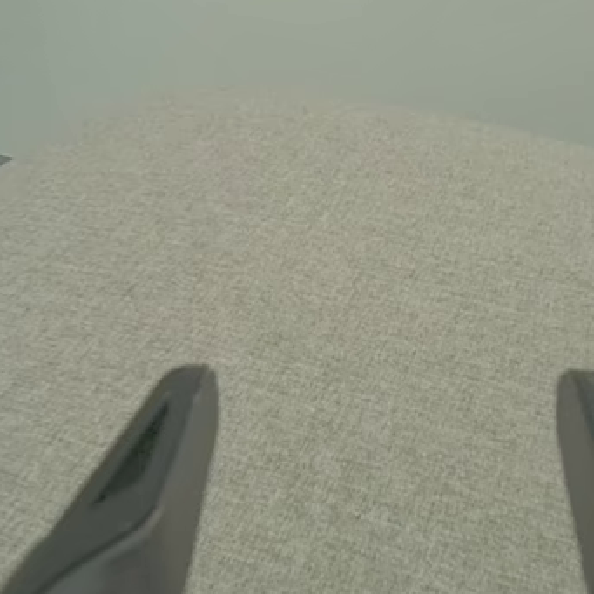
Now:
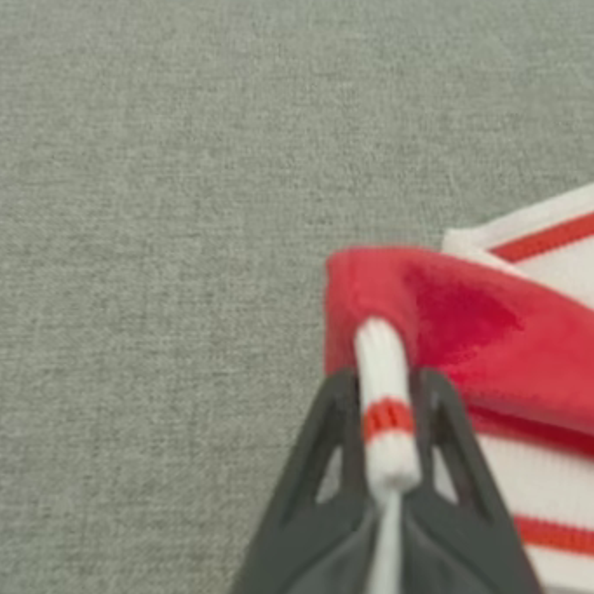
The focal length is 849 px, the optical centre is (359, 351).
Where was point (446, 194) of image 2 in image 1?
out of view
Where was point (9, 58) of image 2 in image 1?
[515, 176]
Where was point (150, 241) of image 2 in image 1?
out of view
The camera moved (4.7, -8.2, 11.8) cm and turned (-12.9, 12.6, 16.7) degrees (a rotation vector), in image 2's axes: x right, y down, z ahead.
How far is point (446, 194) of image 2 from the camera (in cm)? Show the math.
Same point in image 1: out of view, so can't triangulate
Depth ≈ 19.0 cm
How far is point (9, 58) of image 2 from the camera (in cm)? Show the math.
Same point in image 1: (515, 176)
Lens distortion: small
Corrected for the turn = (515, 176) rotated by (12.9, -12.6, -16.7) degrees = (243, -45)
Disparity in x = 243 - 9 = 234 px
Pixels from centre = 243 - 359 = -116 px
Depth = (focal length * move right - pixels from centre * move ahead) / disparity = (849 * 4.7 - (-116) * 11.8) / 234 = (3990.3 - (-1368.8)) / 234 = 5359.1 / 234 = 22.9 cm
